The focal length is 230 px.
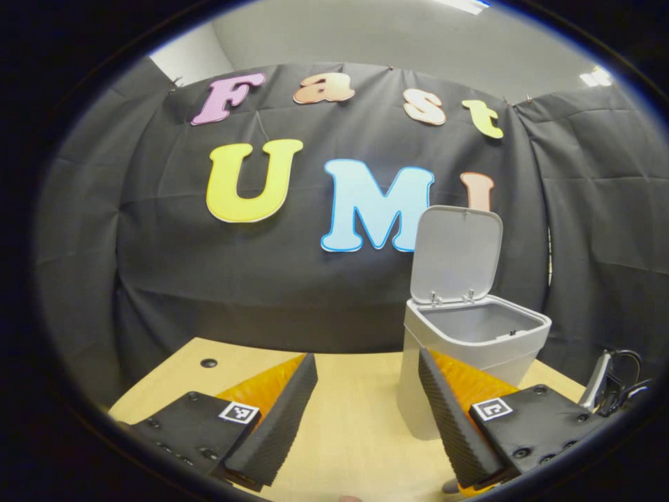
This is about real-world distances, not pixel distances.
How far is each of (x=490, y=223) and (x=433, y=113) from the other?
0.762m

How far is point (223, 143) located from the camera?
70.1 centimetres

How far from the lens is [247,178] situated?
706 millimetres

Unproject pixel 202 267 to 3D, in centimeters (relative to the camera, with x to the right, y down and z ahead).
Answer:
(-46.8, 6.1, 68.5)

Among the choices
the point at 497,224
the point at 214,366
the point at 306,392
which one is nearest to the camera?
the point at 306,392

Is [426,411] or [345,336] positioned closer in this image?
[426,411]

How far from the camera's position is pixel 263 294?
2.279 feet

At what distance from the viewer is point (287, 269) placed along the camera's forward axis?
0.697m

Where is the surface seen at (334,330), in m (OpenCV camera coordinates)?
(-0.004, 0.302, 0.702)

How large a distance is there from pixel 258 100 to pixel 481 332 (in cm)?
122.3

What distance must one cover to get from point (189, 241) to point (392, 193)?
0.750m

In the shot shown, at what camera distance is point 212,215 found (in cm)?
68.6

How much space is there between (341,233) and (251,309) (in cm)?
41.6

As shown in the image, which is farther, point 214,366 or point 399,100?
point 399,100

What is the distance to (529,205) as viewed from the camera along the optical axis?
0.731 metres

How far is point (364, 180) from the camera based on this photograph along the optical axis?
0.721m

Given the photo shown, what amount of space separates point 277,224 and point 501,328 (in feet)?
2.288

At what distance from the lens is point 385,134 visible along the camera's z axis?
755 mm

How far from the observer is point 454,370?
0.330 ft

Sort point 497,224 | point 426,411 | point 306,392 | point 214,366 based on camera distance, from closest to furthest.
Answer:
point 306,392 → point 426,411 → point 497,224 → point 214,366

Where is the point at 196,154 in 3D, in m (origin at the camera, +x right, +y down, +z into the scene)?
(-0.570, -0.434, 0.689)

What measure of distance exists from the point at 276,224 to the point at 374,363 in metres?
0.600
